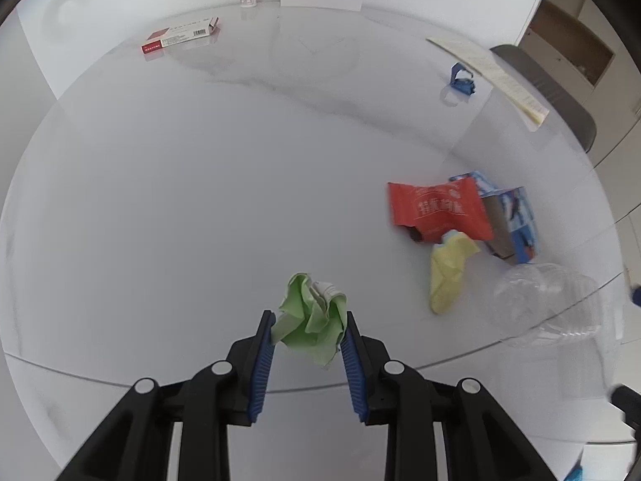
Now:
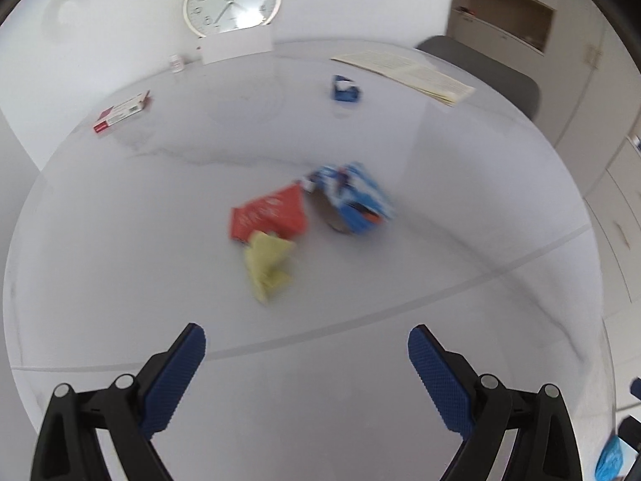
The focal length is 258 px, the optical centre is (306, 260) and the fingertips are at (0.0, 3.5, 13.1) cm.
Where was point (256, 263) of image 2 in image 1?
[457, 268]
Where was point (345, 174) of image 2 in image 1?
[515, 197]
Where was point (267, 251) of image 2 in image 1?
[466, 256]
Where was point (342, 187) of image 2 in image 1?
[514, 211]
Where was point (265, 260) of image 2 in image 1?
[462, 267]
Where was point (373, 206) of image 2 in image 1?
[530, 239]
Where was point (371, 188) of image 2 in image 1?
[530, 219]
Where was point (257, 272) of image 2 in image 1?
[454, 278]
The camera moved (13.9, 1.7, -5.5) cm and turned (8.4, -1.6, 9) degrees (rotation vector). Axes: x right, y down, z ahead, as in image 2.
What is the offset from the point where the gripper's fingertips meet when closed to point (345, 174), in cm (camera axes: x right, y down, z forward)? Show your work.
In image 1: (515, 197)
Lens distortion: too large to triangulate
Depth by eye ≈ 21.8 cm
Right of the camera ≈ 3.5 cm
Down from the camera ≈ -7.6 cm
From the fingertips = (right, down, depth) - fingertips = (3.5, -7.6, 21.8) - (0.0, 3.5, 13.1) = (3.5, -11.1, 8.7) cm
If I closed now, would that point be between the fingertips? no
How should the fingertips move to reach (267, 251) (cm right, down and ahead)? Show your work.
In image 1: (466, 256)
Lens distortion: too large to triangulate
Depth by eye ≈ 19.5 cm
Right of the camera = (x - centre x) * depth / focal length = (267 - 306) * 19.5 / 258 = -2.9 cm
Down from the camera = (y - centre y) * depth / focal length = (251 - 260) * 19.5 / 258 = -0.7 cm
From the fingertips = (right, down, depth) - fingertips = (-2.9, -0.7, 19.5) - (0.0, 3.5, 13.1) = (-2.9, -4.2, 6.4) cm
If I closed now, would that point be between the fingertips? no
